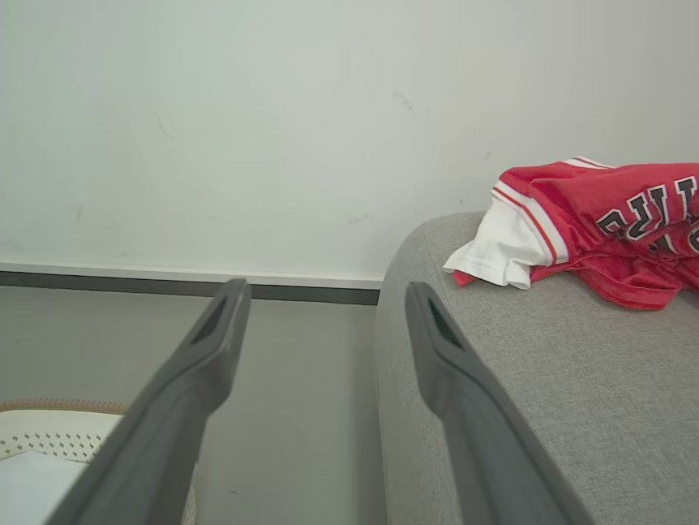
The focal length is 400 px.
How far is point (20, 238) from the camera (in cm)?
84.4
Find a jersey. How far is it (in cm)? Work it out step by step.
Pixel: (659, 230)
Edges: (621, 304), (637, 165)
Span in pixels = sqrt((637 - 621)^2 + (304 - 165)^2) = 140 px
Physical span: about 11.1 cm
Distance from the camera = focal length * physical span / span in pixels = 400 * 11.1 / 140 = 31.7 cm
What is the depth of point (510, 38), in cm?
61.5
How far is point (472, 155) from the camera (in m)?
0.72
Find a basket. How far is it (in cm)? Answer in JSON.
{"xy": [61, 428], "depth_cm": 48.1}
